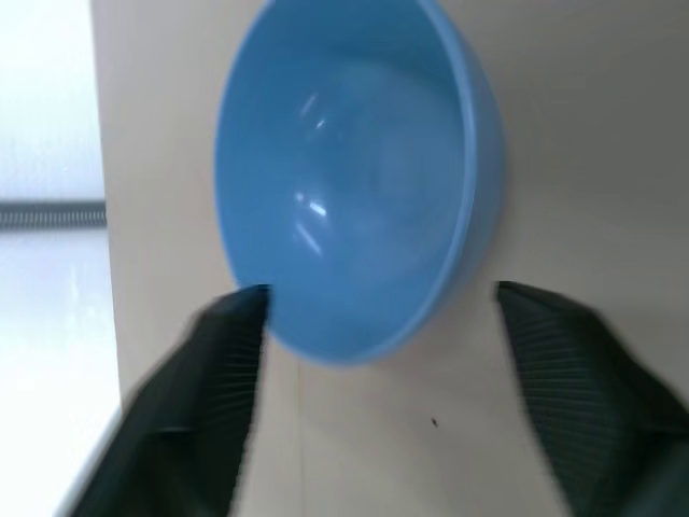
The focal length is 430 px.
[request] I'd like the distance from the camera to the spot at pixel (212, 344).
A) 72 mm B) 129 mm C) 41 mm
[reply] A
[request] Looking at this photo, what's the depth of the spot at pixel (200, 373)?
A) 42 mm B) 67 mm C) 108 mm D) 26 mm
[reply] B
[request] Check whether the spot at pixel (234, 309) lies at a greater depth than the spot at pixel (36, 162).
A) No B) Yes
[reply] A
[request] So how far away from us is the spot at pixel (393, 84) in this picture?
A) 273 mm B) 181 mm
[reply] B
[request] what depth is the spot at pixel (347, 263) at
A) 448 mm B) 302 mm C) 204 mm D) 665 mm
[reply] C
[request] What's the depth to the spot at pixel (214, 368)?
A) 107 mm B) 69 mm C) 165 mm
[reply] B
[request] how far the spot at pixel (200, 373) from the spot at pixel (347, 263)
A) 139 mm B) 286 mm
[reply] A
